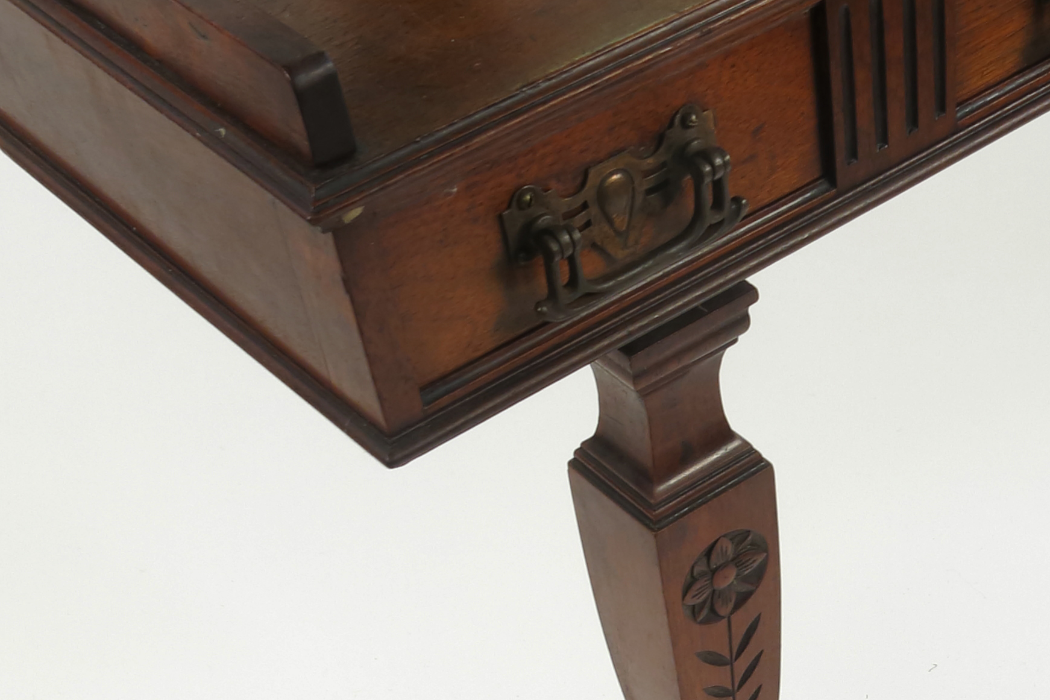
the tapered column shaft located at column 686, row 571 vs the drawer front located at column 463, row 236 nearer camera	the drawer front
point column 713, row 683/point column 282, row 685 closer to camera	point column 713, row 683
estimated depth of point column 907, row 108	1.2 meters
